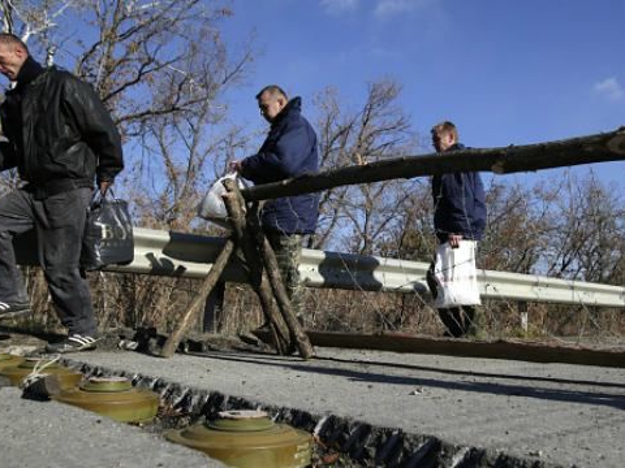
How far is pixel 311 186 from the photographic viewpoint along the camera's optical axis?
4.70 meters

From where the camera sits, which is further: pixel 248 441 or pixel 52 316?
pixel 52 316

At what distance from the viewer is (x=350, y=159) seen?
24.6 m

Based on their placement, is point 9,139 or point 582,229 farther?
point 582,229

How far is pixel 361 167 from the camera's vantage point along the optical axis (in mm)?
4312

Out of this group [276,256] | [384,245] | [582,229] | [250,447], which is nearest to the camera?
[250,447]

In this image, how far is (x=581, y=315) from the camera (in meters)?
10.1

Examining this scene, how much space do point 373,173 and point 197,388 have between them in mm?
1807

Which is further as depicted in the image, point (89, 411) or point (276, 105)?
point (276, 105)

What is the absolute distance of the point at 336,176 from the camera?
4.50m

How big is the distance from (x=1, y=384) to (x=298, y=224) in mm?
2889

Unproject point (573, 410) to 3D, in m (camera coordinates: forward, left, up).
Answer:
(2.67, -0.97, -0.66)

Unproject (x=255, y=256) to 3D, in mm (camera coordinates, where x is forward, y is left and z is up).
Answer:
(4959, 385, -155)

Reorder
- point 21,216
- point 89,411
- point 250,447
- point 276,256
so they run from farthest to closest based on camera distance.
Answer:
point 276,256 > point 21,216 > point 89,411 > point 250,447

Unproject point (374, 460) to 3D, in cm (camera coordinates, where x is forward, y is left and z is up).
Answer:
(207, -18, -65)

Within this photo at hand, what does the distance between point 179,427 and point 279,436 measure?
750 mm

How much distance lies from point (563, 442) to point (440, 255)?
4366 mm

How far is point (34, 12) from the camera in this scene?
17.7 metres

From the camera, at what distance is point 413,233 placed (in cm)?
887

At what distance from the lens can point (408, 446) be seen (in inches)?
79.6

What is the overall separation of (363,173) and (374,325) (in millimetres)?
3339

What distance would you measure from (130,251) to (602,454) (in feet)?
12.5

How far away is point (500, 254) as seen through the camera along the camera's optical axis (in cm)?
867
